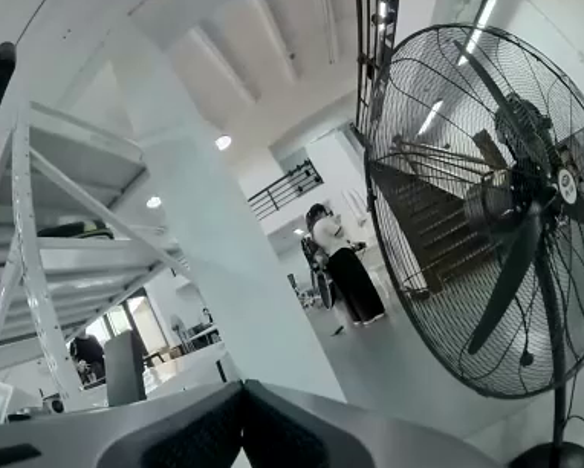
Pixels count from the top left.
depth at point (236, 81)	5.25 m
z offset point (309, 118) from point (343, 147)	3.65 m
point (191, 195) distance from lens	0.72 m
